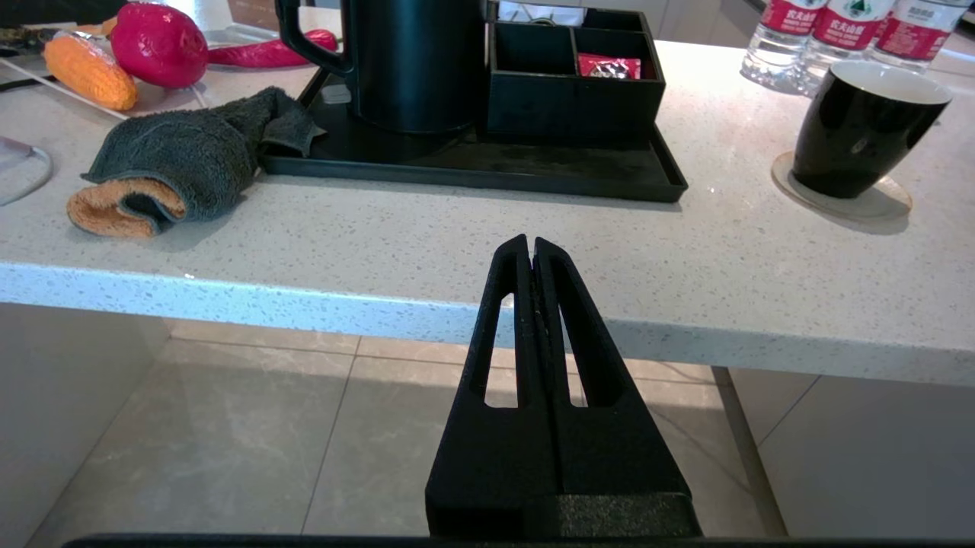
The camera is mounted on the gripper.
the black cup, width
8.6 centimetres
How big is the black cup along its longest side?
12.2 centimetres
Find the depth of the black cup.
39.9 centimetres
